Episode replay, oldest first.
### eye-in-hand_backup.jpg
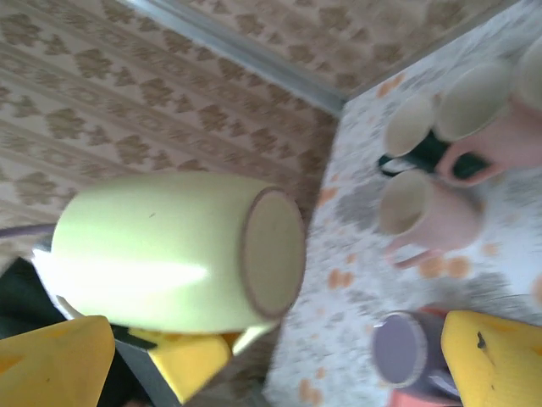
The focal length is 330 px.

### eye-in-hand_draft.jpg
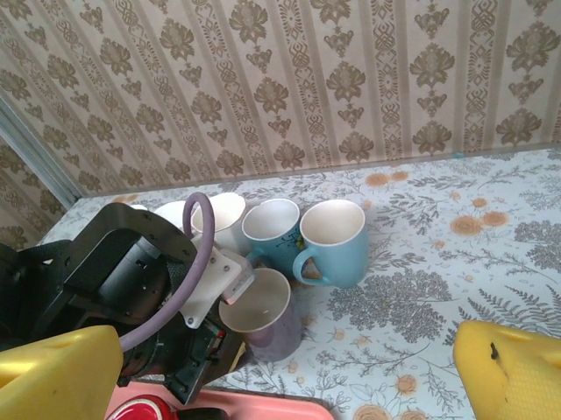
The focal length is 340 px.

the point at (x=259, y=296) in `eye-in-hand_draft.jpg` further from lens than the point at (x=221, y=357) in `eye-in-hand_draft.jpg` Yes.
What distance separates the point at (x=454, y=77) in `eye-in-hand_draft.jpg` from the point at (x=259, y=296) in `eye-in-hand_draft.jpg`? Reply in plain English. Estimated: 475 millimeters.
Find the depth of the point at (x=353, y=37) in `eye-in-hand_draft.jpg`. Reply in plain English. It's 554 millimeters away.
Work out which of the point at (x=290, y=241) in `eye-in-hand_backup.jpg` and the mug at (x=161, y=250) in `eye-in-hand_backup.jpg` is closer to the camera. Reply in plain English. The mug at (x=161, y=250) in `eye-in-hand_backup.jpg`, I think.
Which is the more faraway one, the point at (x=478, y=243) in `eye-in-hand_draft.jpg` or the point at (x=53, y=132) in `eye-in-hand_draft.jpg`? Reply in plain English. My answer is the point at (x=53, y=132) in `eye-in-hand_draft.jpg`.
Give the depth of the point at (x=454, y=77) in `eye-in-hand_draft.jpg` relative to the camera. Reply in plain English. Depth: 565 millimeters.
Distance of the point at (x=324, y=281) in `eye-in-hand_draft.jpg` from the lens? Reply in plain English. The camera is 461 millimeters from the point at (x=324, y=281) in `eye-in-hand_draft.jpg`.
